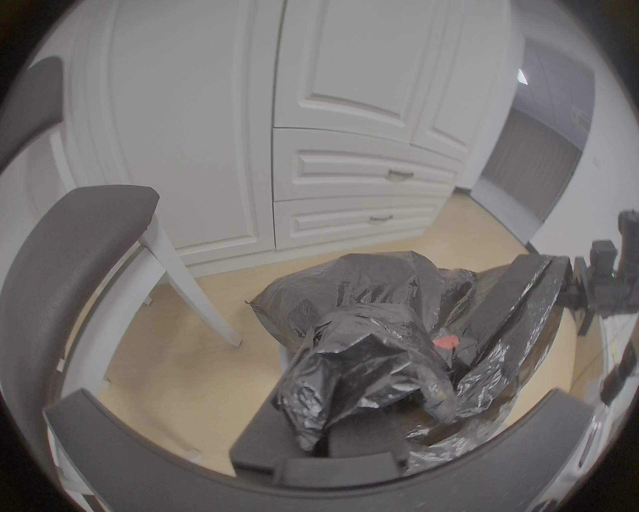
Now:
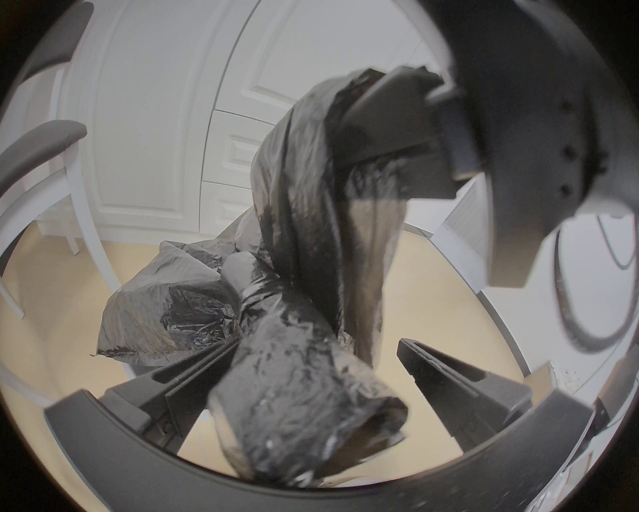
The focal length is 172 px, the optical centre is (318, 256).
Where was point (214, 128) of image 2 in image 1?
[278, 147]
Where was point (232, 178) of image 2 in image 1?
[304, 192]
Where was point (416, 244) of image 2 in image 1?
[457, 203]
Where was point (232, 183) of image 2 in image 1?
[304, 196]
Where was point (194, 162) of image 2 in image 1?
[263, 185]
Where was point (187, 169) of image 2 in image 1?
[257, 194]
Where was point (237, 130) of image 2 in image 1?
[302, 144]
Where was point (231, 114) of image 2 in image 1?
[293, 129]
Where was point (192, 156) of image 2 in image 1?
[260, 181]
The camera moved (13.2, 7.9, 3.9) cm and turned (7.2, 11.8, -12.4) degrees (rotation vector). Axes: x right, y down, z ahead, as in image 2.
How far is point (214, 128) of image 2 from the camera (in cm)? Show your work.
Same point in image 1: (278, 147)
Lens distortion: too large to triangulate
Depth ≈ 30.4 cm
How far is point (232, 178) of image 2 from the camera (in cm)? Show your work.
Same point in image 1: (304, 192)
Lens distortion: too large to triangulate
Depth ≈ 41.0 cm
